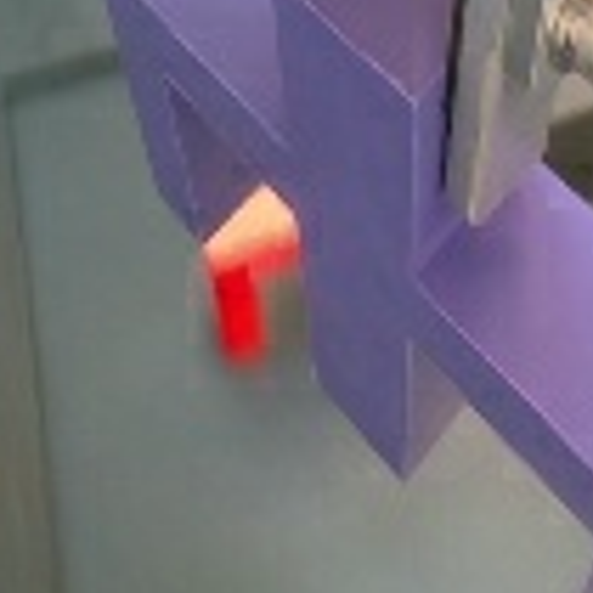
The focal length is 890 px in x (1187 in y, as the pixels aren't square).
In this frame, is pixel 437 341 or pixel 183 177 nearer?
pixel 437 341

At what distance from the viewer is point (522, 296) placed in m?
0.16

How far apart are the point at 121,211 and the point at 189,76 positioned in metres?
0.32

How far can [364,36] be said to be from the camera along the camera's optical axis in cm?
14.2

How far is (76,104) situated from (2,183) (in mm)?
66

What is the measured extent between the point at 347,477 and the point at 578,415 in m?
0.29

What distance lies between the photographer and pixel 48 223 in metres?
0.52

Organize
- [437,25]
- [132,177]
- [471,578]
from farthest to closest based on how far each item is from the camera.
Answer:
[132,177] → [471,578] → [437,25]

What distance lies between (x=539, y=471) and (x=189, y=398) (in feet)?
1.02

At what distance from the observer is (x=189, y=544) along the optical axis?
0.43 m

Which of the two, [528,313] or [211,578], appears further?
[211,578]

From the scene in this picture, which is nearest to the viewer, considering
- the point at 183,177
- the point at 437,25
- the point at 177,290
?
the point at 437,25

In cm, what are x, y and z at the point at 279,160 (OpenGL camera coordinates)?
(-0.3, 2.2, -18.9)

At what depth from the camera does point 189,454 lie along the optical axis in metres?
0.45

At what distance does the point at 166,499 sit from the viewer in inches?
17.26

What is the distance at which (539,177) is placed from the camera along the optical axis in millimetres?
174

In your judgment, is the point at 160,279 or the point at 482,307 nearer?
the point at 482,307

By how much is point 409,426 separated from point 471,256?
0.177 ft

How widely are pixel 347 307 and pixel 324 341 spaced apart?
0.077 feet

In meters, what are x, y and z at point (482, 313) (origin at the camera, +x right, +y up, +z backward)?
(0.035, -0.002, -0.163)

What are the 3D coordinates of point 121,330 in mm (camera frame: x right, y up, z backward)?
(-93, -13, -482)

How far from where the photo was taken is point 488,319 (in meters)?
0.16

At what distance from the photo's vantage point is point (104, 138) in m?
0.54
